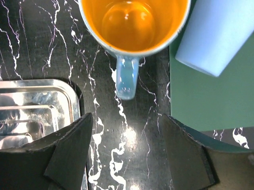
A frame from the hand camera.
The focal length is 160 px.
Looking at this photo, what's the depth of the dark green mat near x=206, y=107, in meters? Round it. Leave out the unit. 0.25
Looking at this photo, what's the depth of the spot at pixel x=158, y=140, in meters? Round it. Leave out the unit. 0.26
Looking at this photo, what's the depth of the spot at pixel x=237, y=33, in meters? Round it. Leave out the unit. 0.17
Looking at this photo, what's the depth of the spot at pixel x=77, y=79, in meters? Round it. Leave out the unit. 0.23
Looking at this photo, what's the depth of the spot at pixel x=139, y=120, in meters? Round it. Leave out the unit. 0.25
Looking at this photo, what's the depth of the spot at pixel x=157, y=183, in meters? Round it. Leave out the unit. 0.28
